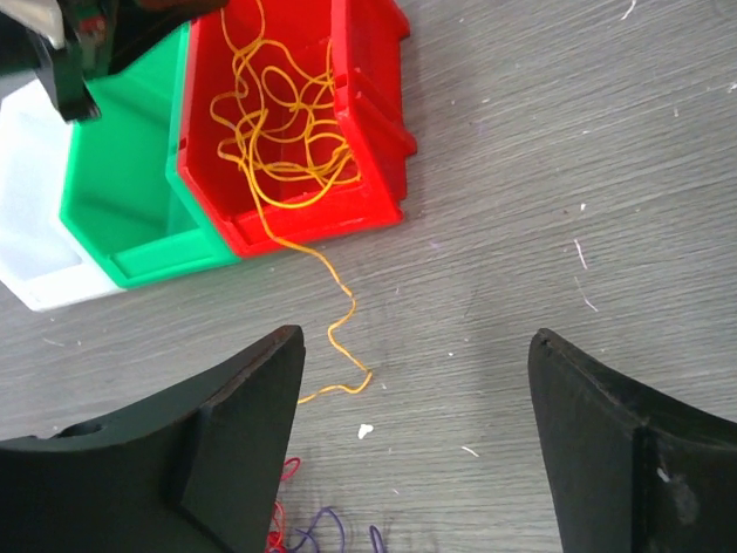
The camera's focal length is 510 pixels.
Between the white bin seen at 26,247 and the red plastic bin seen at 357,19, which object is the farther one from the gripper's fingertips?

the white bin

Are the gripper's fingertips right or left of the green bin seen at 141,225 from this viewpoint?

right

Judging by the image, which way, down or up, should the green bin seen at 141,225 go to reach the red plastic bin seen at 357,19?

up

